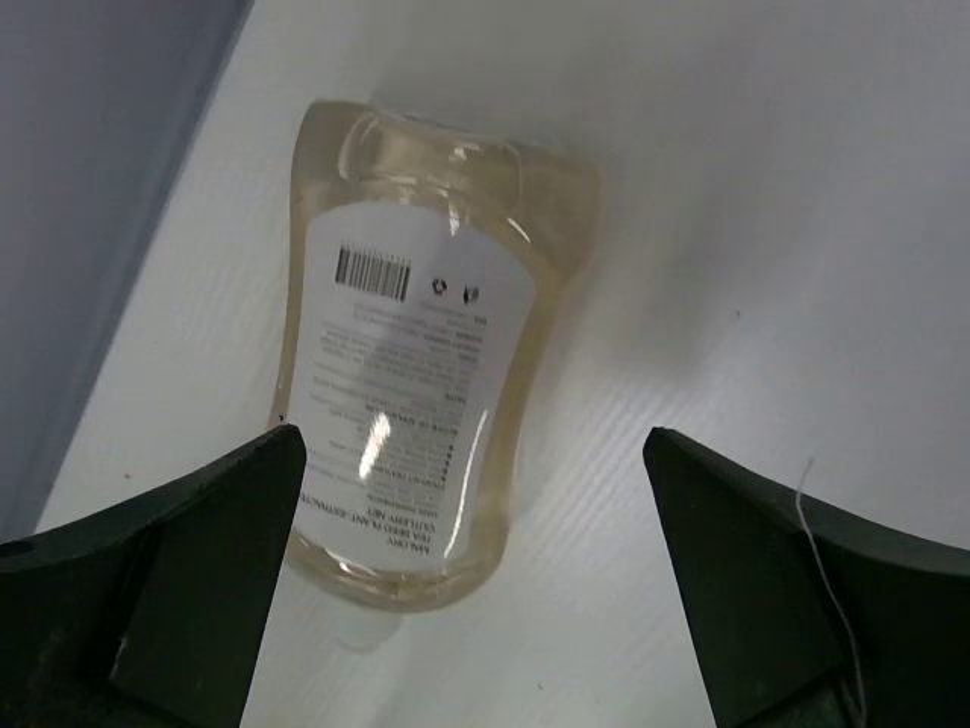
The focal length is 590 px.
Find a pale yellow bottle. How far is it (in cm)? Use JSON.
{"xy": [440, 243], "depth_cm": 16.1}
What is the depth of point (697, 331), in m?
0.195
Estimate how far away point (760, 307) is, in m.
0.190
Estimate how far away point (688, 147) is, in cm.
18.0
